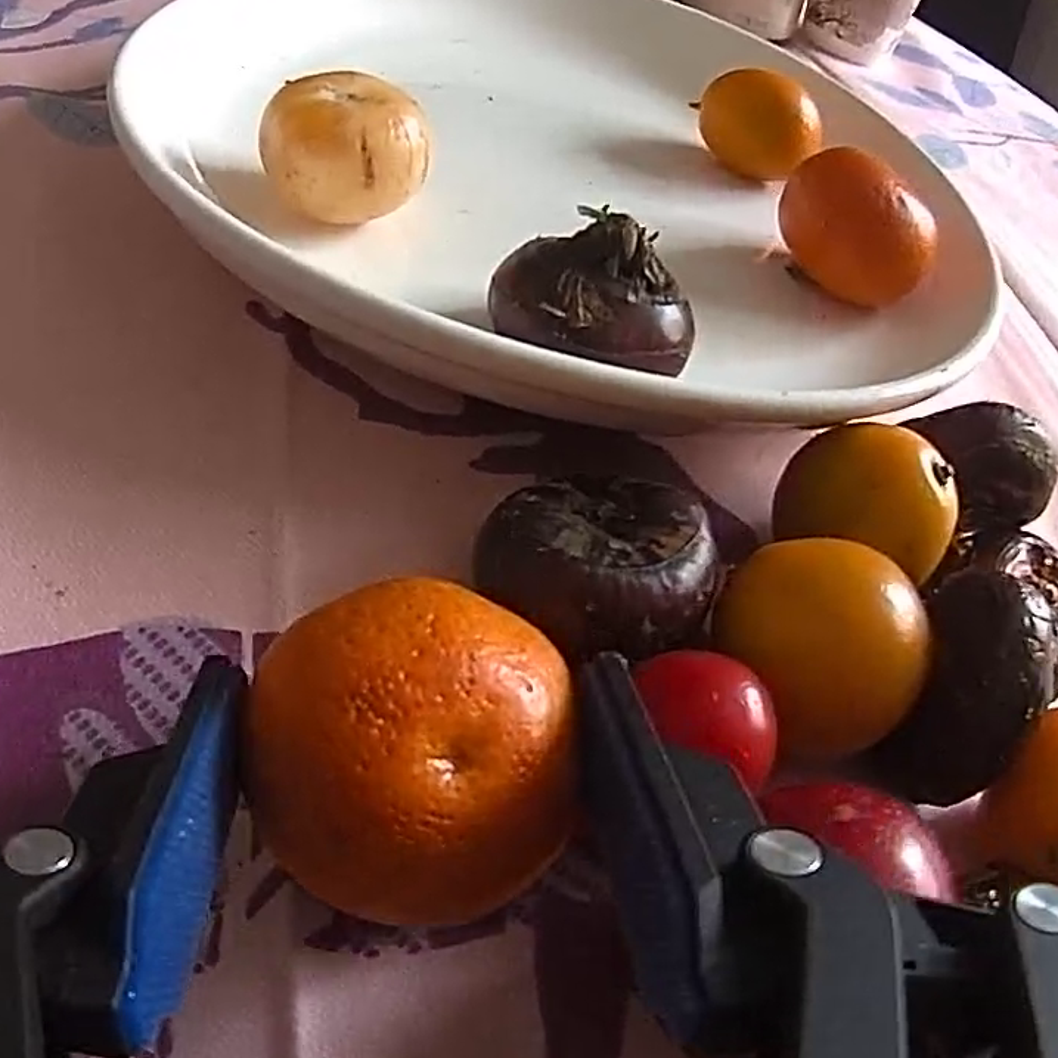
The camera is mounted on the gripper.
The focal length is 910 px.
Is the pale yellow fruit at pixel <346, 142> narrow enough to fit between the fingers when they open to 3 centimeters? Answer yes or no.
no
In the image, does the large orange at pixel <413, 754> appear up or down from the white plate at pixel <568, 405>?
down
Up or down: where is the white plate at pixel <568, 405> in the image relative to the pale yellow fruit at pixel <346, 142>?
down
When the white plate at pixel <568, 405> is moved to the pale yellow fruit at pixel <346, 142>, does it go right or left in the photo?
left
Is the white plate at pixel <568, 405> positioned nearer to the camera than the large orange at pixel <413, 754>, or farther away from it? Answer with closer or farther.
farther
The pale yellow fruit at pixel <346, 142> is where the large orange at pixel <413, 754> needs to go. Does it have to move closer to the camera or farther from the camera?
farther
